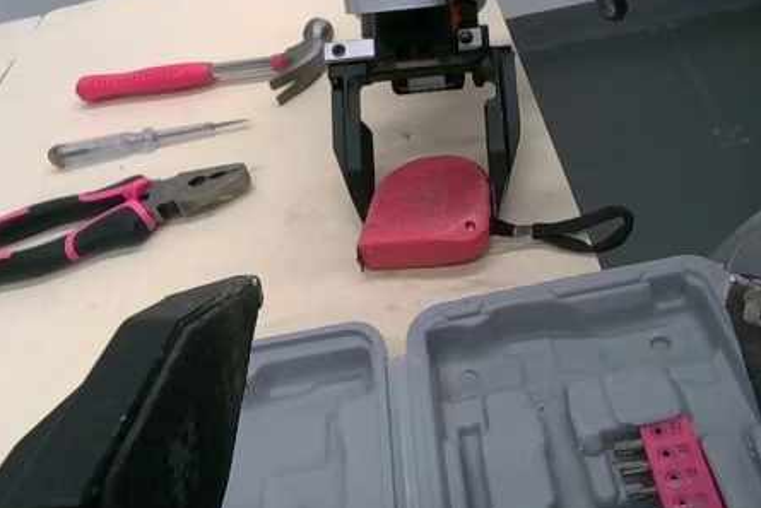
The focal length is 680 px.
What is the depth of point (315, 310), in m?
0.294
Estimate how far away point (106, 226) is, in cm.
34.6
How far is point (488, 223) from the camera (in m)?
0.296
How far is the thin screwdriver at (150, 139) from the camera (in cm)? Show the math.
Actual size ≈ 12.6 cm
Edge pixels: (48, 158), (247, 122)
Apparent size = sqrt((247 - 48)^2 + (158 - 122)^2) = 202 px
Depth = focal length * actual size / apparent size = 680 * 12.6 / 202 = 42.4 cm
